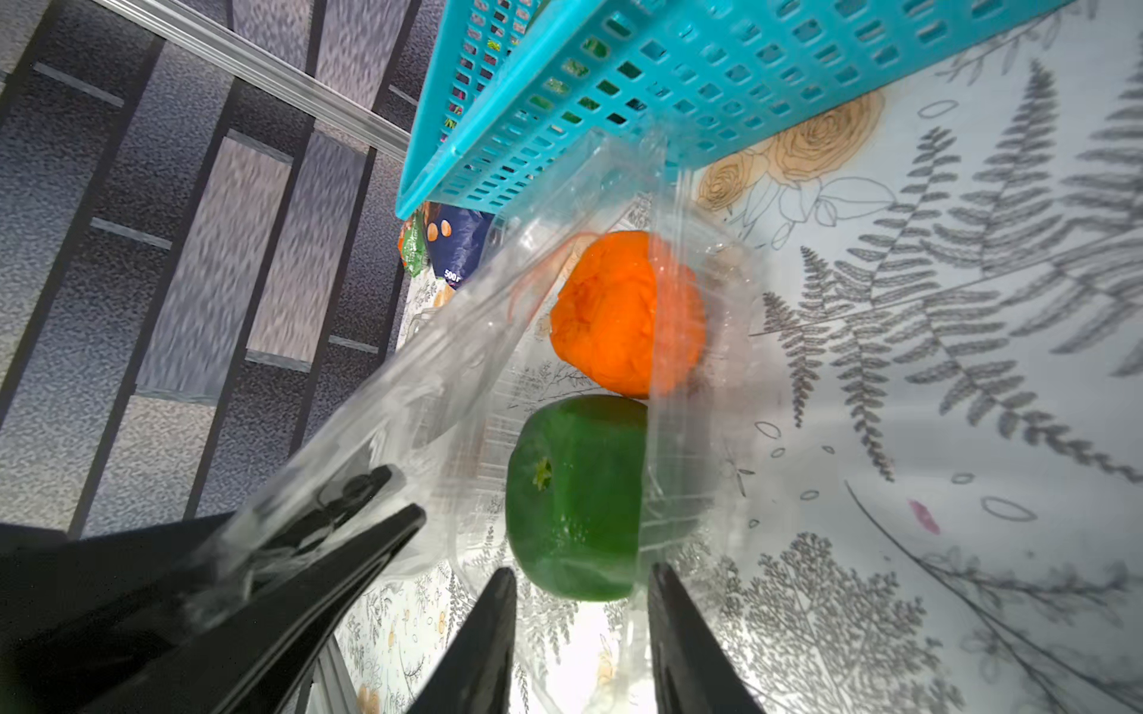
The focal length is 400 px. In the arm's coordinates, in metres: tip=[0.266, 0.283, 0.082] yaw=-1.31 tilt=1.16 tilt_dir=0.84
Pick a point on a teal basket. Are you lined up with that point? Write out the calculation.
Teal basket: pixel (732, 70)
Spot straight below the gripper: (748, 577)
Offset right in the image ≈ 0.048 m (measured in the arm's xy plane; from this camera angle, the point appears left of the landing spot)
Offset up in the image ≈ 0.141 m
Image right, in the arm's axes = (cos(yaw), sin(yaw)) = (cos(-1.31), sin(-1.31)) = (0.258, -0.966)
Image up, in the arm's axes = (-sin(yaw), cos(yaw)) = (0.966, 0.258)
Move = offset right × image right + offset up × image up = 0.048 × (0.258, -0.966) + 0.141 × (0.966, 0.258) = (0.149, -0.010) m
Goal = tip + move = (0.266, 0.283) + (0.149, -0.010) = (0.415, 0.273) m
Distance to move = √(0.149² + (-0.010)²) = 0.149 m
Lined up (within 0.02 m)? 0.149 ≥ 0.02, so no
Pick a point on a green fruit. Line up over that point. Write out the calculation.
Green fruit: pixel (573, 499)
Spot straight below the gripper: (748, 577)
Offset right in the image ≈ -0.016 m
Offset up in the image ≈ 0.021 m
Image right, in the arm's axes = (cos(yaw), sin(yaw)) = (cos(-1.31), sin(-1.31)) = (0.258, -0.966)
Image up, in the arm's axes = (-sin(yaw), cos(yaw)) = (0.966, 0.258)
Move = offset right × image right + offset up × image up = -0.016 × (0.258, -0.966) + 0.021 × (0.966, 0.258) = (0.016, 0.021) m
Goal = tip + move = (0.266, 0.283) + (0.016, 0.021) = (0.282, 0.304) m
Distance to move = √(0.016² + 0.021²) = 0.026 m
Lined up before the move (within 0.02 m)? 0.026 ≥ 0.02, so no
